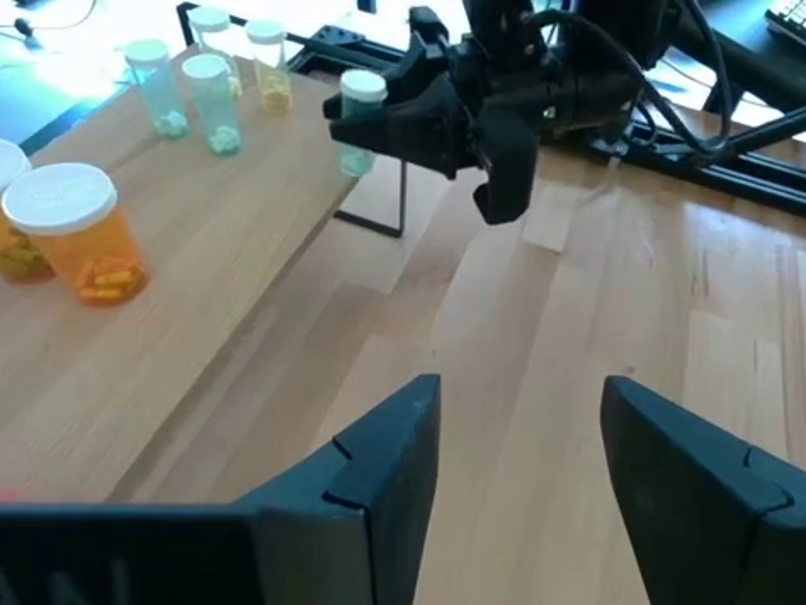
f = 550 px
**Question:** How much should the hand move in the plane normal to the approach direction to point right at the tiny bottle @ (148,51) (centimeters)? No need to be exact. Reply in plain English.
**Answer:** The alignment correction needed for the tiny bottle @ (148,51) in gripper coordinates is 21 centimeters left and 9 centimeters up.

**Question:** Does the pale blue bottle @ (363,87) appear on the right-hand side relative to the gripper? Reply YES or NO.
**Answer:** NO

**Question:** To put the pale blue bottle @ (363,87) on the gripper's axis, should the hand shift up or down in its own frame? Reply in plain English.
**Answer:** In the gripper frame, pointing straight at the pale blue bottle @ (363,87) requires the gripper to move up.

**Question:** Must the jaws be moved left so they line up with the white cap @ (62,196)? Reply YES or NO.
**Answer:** YES

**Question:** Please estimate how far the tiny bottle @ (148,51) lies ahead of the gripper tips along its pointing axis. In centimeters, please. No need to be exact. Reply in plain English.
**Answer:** The axial distance from the jaws to the tiny bottle @ (148,51) is 27 centimeters.

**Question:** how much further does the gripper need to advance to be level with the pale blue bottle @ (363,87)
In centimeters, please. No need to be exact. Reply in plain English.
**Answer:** The gripper's remaining advance to be level with the pale blue bottle @ (363,87) is 26 centimeters.

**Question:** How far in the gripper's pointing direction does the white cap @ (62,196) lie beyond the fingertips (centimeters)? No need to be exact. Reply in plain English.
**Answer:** Along the tool axis, the white cap @ (62,196) sits beyond the tool tip by 16 centimeters.

